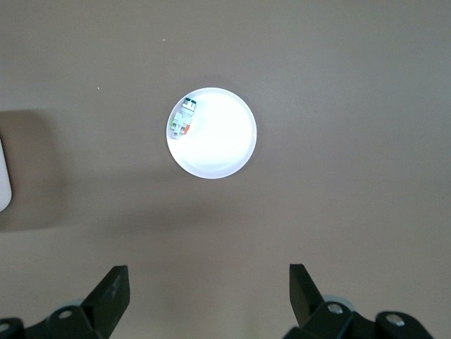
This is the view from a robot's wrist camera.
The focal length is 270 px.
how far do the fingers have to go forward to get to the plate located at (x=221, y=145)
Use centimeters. 42.3 cm.
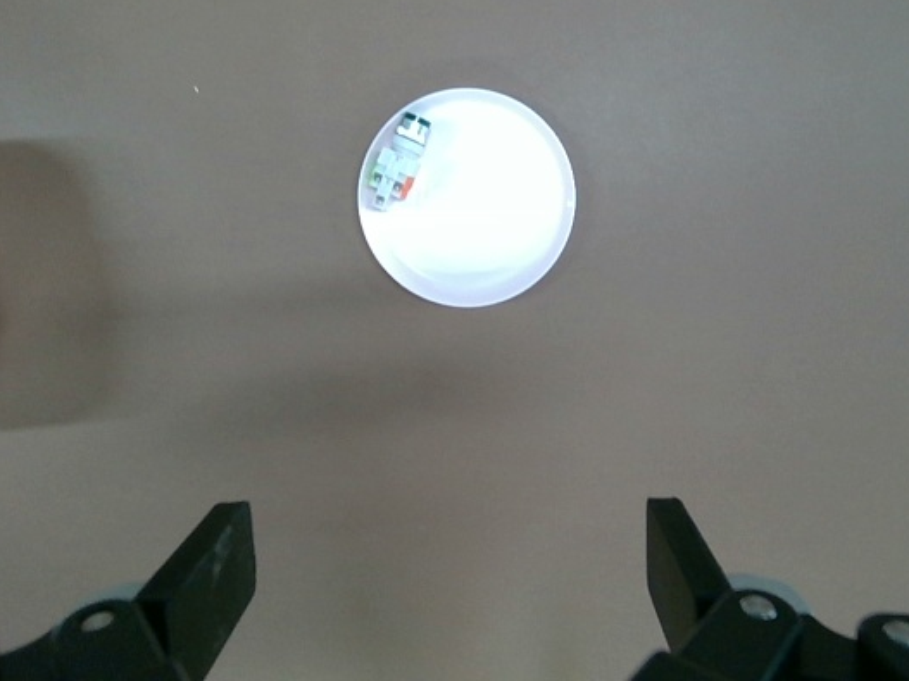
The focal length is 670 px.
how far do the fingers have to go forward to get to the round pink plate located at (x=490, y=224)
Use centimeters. 42.9 cm.
